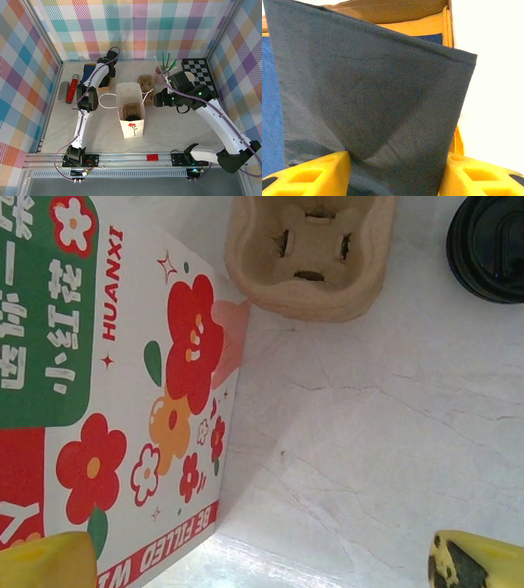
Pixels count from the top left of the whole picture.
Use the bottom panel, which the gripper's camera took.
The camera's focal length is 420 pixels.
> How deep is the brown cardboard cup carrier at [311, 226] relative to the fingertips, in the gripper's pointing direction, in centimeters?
26.8
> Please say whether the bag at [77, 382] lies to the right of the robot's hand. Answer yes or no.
no
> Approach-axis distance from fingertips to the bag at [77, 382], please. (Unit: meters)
0.088
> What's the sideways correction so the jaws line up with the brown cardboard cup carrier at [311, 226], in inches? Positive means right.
+1.6
